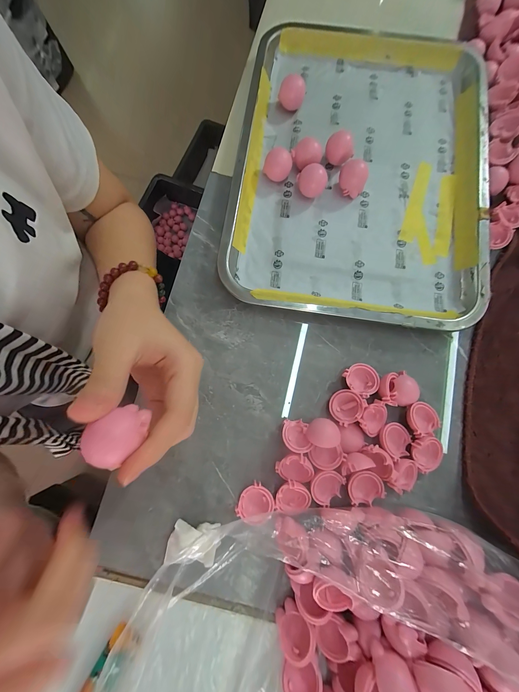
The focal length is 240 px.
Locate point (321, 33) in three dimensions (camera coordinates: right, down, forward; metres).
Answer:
(0.074, -0.372, 0.289)

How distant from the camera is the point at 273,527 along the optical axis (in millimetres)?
204

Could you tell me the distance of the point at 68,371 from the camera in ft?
0.884

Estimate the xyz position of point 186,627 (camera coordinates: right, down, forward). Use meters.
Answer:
(-0.060, 0.232, 0.201)

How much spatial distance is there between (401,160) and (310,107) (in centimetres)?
13.3

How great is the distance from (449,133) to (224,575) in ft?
1.718

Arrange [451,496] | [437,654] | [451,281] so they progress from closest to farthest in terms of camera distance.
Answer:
[437,654] < [451,496] < [451,281]

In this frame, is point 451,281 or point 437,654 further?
point 451,281

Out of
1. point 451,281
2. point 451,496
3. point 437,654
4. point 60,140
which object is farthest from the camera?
point 451,281

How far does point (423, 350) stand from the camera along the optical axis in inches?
9.64

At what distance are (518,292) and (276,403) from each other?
0.271 m

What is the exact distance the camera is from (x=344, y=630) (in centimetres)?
18.3

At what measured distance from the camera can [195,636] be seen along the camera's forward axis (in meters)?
0.199

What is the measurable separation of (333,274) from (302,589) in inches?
11.05

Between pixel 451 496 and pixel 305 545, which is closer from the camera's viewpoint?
pixel 305 545

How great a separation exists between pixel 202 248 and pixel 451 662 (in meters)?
0.374

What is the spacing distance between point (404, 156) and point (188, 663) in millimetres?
531

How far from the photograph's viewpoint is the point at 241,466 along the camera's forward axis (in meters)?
0.225

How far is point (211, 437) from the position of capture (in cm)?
22.9

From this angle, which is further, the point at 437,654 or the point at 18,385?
the point at 18,385

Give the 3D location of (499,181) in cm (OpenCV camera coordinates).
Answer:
(26.6, -18.2, 26.9)

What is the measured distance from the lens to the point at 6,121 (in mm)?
149

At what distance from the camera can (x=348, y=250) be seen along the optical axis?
25.9cm
